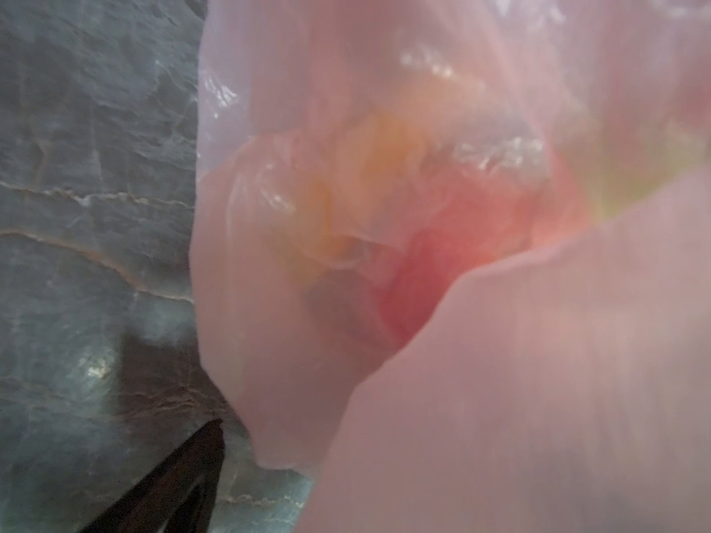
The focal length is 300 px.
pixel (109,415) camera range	10.5 centimetres
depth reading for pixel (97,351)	10.4 centimetres
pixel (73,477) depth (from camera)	10.3 centimetres
